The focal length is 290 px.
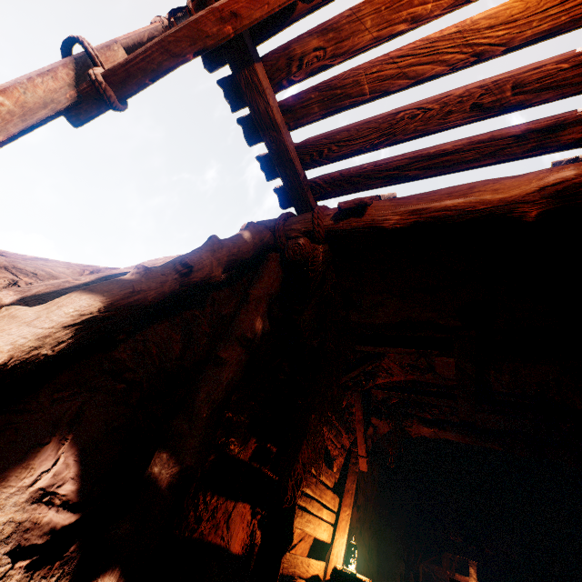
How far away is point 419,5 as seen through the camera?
7.45 ft

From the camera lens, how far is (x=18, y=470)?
174cm

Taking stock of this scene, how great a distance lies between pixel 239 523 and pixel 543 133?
227 inches

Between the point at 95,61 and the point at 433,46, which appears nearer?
the point at 95,61

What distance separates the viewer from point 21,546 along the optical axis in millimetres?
1647

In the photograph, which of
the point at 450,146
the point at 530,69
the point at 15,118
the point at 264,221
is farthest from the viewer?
the point at 264,221

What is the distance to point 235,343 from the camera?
3.13 m

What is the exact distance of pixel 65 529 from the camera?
6.25 feet

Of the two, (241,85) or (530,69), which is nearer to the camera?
(530,69)

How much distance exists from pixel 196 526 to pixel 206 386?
5.96 feet

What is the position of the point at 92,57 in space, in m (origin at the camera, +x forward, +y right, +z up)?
(2.06, -1.41, 1.65)

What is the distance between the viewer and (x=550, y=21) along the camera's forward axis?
2.11m

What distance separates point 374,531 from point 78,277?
985cm

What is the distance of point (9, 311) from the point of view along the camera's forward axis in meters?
1.77

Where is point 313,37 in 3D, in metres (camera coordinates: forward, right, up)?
(2.63, 0.20, 2.29)

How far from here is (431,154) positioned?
9.81ft

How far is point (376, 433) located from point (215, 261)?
6657 millimetres

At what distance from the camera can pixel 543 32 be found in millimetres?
2164

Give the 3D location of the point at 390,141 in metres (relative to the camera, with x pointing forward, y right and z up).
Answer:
(3.05, 1.04, 1.57)

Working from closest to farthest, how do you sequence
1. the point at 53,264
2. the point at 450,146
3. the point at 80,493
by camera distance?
the point at 80,493, the point at 450,146, the point at 53,264

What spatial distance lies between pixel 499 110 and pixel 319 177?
6.02 feet

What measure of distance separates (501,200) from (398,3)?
5.99 ft

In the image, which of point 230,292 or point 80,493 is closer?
point 80,493
